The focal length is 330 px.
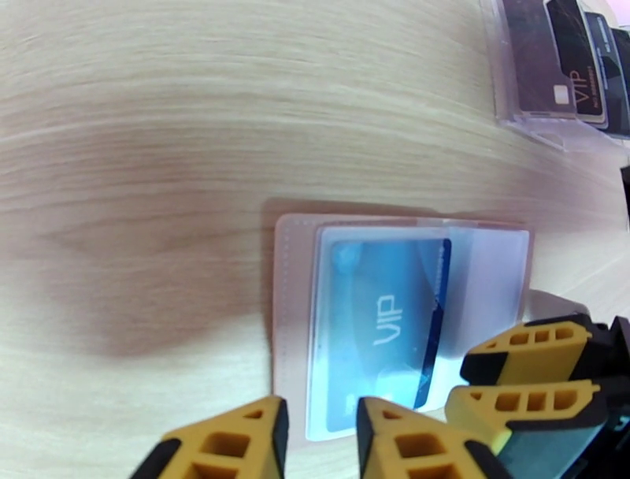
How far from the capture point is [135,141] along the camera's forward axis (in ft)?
0.305

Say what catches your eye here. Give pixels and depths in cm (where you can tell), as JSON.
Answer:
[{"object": "blue VIP card", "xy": [386, 315], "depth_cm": 13.5}, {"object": "clear rack", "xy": [543, 118]}, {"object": "worktop", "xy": [141, 157], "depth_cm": 9.5}, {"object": "open card holder", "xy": [291, 299], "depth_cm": 12.3}]

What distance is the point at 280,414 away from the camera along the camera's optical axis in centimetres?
8.2

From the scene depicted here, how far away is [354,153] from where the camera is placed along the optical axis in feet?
0.403

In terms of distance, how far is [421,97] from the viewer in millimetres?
130

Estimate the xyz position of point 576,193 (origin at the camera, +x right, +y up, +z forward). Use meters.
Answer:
(0.211, 0.042, 0.200)

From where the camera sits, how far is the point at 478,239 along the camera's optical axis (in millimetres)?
150

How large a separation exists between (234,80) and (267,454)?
0.112 m

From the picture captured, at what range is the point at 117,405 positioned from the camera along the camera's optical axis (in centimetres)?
10.2

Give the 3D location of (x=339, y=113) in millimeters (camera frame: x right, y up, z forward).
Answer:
(8, 49, 118)

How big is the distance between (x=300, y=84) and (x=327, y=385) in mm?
119

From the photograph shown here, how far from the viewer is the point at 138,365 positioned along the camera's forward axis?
0.104 m

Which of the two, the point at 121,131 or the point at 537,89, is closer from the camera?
the point at 121,131

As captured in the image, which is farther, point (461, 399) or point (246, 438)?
point (461, 399)

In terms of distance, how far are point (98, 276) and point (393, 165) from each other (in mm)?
120

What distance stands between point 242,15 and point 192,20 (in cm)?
1.9

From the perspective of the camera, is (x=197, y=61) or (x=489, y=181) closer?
(x=197, y=61)

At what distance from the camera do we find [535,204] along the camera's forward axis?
175 mm
